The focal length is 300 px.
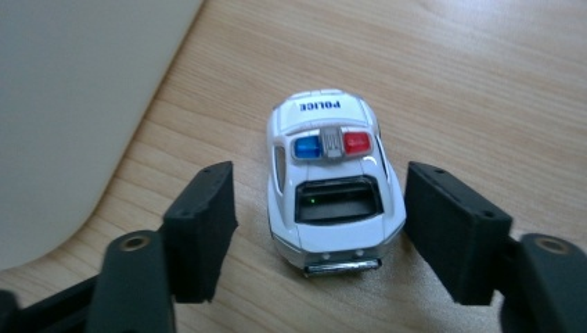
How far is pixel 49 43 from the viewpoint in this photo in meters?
0.082

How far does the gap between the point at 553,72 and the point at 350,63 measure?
87 mm

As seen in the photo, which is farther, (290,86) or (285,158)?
(290,86)

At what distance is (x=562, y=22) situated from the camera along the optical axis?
0.140 meters

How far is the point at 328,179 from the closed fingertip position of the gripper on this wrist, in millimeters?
24

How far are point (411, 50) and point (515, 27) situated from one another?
5.1 cm

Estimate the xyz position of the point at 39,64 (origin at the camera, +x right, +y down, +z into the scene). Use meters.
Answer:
(-0.069, -0.028, 0.081)

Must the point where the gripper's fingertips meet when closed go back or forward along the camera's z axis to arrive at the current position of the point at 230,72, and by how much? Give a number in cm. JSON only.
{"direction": "forward", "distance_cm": 3.0}

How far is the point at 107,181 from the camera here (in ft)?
0.386

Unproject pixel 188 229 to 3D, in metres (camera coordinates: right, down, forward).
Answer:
(-0.022, 0.014, 0.064)

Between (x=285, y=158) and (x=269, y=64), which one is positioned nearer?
(x=285, y=158)

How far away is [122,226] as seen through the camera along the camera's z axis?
0.115 meters

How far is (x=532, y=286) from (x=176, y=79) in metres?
0.147

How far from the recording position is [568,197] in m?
0.108

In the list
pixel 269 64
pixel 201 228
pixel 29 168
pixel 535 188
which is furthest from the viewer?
pixel 269 64

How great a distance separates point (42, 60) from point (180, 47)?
7.7 centimetres

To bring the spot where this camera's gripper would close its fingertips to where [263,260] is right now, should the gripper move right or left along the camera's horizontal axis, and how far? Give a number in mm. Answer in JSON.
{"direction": "left", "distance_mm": 19}

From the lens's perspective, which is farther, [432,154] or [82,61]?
[432,154]

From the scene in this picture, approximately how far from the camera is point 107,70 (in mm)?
104

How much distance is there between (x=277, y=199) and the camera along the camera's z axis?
0.304 ft

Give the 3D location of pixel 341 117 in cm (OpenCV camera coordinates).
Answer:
(1.5, -1.5, 9.5)

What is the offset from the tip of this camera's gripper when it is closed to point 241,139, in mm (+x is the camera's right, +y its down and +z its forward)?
(-30, -18, 15)

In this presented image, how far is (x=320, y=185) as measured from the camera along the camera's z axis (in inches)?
3.50

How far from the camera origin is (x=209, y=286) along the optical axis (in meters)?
0.072

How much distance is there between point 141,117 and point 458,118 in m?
0.135

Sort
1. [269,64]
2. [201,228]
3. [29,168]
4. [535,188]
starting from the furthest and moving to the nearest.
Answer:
[269,64] → [535,188] → [29,168] → [201,228]
